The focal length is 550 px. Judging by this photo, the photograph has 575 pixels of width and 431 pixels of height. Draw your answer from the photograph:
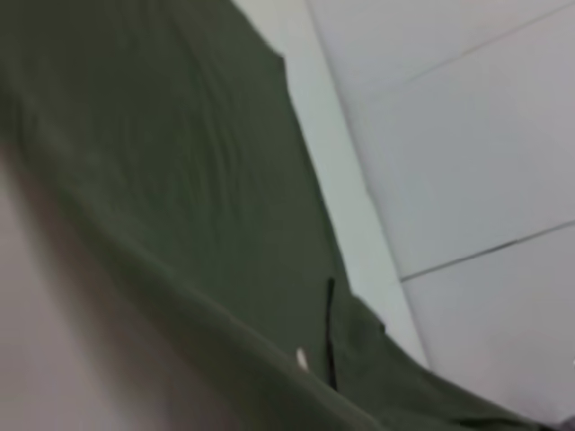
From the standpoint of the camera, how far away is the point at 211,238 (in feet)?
1.347

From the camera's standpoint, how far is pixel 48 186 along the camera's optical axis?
27.2 centimetres

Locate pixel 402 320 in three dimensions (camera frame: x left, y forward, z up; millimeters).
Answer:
(-207, 937, -173)

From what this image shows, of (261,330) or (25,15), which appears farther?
(261,330)

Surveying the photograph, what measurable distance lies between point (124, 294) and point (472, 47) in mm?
928

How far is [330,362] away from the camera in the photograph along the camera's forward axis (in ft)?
1.765

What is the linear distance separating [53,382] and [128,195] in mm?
133

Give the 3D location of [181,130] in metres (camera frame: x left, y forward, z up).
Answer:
(0.079, 0.437, 0.071)

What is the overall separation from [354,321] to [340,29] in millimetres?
739

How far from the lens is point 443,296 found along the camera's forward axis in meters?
0.935

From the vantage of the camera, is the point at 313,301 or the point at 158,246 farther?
the point at 313,301

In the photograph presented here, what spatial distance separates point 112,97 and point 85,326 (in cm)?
16.9

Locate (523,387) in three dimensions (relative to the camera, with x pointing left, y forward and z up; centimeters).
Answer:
(-37.1, 85.0, -26.0)

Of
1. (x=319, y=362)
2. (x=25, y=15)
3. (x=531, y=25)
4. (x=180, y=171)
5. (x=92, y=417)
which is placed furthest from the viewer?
(x=531, y=25)

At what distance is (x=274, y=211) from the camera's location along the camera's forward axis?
560 mm

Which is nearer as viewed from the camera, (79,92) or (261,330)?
(79,92)

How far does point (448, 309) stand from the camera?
926mm

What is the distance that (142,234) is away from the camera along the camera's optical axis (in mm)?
329

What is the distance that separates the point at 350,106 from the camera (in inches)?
43.82

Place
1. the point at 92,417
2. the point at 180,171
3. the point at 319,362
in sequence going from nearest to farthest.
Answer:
the point at 92,417 → the point at 180,171 → the point at 319,362

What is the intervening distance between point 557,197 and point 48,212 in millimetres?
839

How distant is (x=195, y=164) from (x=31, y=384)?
0.243 meters

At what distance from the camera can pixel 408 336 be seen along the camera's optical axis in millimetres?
925
